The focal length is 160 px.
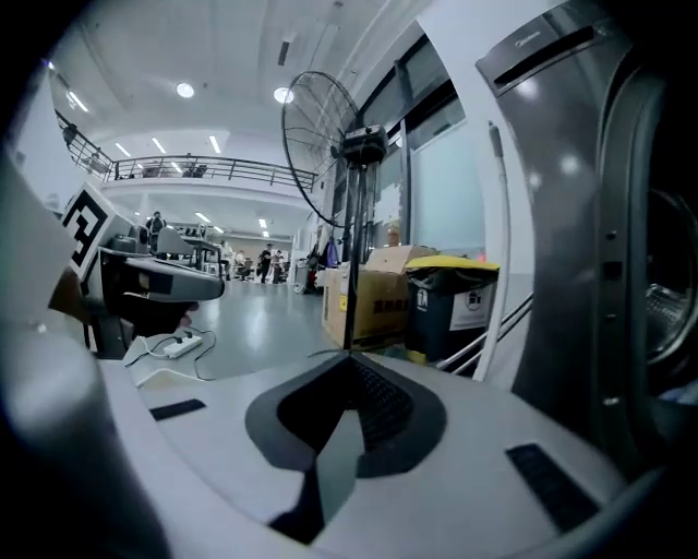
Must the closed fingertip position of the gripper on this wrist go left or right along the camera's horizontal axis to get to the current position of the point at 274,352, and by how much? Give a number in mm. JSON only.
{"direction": "left", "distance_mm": 420}

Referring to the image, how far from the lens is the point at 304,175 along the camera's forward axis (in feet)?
17.163

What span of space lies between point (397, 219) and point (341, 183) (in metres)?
2.639

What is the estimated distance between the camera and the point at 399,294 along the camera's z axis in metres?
1.048

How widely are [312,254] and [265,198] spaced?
249.9 cm

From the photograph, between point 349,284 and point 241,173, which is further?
point 241,173

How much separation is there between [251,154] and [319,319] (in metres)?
6.038

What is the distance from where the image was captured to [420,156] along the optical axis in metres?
1.637

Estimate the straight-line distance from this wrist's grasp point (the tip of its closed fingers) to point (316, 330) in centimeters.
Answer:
124.0

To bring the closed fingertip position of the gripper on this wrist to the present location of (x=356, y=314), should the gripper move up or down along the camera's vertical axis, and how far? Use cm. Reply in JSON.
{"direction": "down", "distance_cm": 18.9}

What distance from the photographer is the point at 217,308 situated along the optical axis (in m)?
1.465

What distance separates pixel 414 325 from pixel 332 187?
4442 millimetres

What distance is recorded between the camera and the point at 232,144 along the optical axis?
157.45 inches

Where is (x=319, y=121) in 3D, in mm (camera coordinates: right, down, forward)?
(-1000, -4629, 3987)

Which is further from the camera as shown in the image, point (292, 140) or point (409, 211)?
point (292, 140)

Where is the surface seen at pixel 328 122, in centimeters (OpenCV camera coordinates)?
(-69.5, -457.5, 401.1)

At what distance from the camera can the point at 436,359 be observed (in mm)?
634

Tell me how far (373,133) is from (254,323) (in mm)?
1491

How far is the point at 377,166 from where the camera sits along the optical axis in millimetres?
2433

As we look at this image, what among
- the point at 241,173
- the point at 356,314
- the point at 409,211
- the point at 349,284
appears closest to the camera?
the point at 349,284

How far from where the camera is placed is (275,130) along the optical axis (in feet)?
14.147

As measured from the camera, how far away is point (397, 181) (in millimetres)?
1983

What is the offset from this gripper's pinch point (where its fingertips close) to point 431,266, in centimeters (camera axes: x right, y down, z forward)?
(34.7, -7.5, 55.7)

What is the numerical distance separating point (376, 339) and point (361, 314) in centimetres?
20.6

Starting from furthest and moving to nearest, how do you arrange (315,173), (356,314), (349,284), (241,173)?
(315,173)
(241,173)
(356,314)
(349,284)

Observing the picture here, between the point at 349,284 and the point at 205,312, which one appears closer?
the point at 349,284

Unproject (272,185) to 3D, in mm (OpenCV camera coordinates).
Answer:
(-2519, -2763, 4593)
